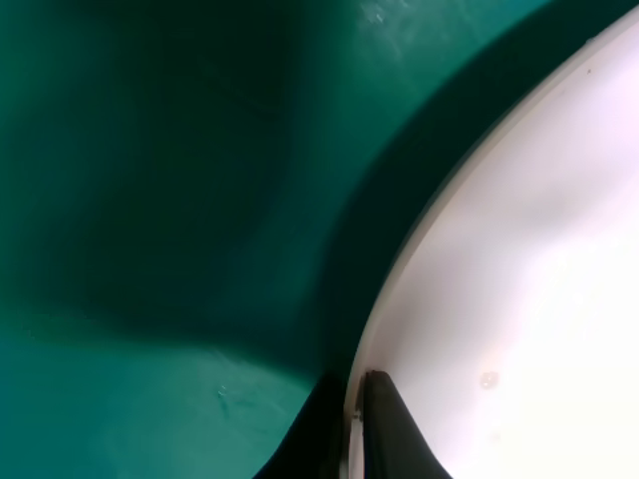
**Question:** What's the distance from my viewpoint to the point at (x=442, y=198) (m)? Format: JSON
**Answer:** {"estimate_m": 0.081}

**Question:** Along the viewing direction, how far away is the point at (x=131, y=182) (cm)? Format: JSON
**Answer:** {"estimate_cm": 7.7}

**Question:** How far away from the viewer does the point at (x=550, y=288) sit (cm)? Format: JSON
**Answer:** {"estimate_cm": 9.2}

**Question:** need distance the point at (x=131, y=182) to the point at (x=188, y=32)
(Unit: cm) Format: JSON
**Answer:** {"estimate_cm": 2.7}

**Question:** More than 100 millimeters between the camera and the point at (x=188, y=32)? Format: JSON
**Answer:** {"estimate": false}

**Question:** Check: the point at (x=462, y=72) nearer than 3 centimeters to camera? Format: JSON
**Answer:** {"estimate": false}

